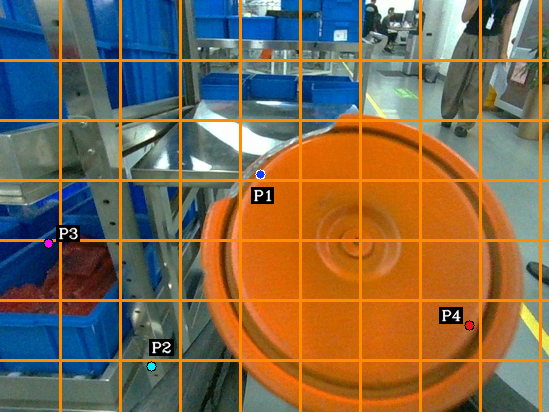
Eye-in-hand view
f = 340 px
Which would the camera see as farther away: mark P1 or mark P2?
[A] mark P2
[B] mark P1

A

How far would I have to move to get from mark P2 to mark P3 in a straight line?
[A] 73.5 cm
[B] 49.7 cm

B

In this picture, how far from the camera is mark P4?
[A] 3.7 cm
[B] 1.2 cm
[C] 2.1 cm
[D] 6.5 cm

D

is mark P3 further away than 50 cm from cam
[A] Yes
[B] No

A

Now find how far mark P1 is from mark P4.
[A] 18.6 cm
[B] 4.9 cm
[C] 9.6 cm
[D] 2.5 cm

B

